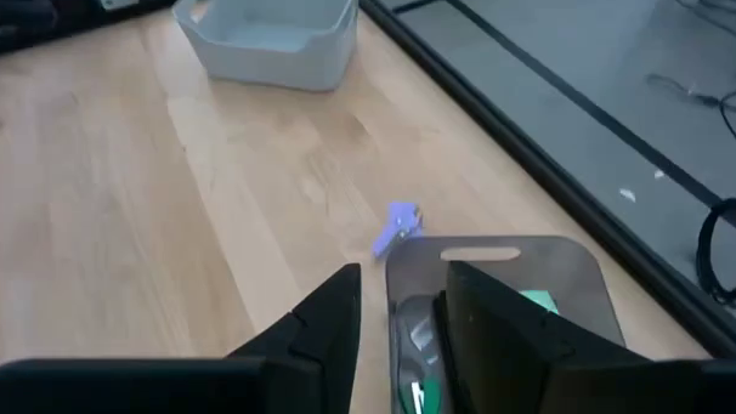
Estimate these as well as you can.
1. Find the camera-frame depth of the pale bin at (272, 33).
I'd say 54.7 centimetres.
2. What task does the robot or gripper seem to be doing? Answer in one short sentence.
It seems to be picking up or placing small items at a tabletop tray.
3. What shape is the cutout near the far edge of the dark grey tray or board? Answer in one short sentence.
It is a long slot with rounded ends.
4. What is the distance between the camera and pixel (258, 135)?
Roughly 43.9 centimetres from the viewpoint.
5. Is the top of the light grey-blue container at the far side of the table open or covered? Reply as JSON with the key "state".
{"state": "open"}
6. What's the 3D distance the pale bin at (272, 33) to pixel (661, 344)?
About 55.7 centimetres.
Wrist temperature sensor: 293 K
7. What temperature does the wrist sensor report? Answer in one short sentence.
The wrist sensor reports 293 K.
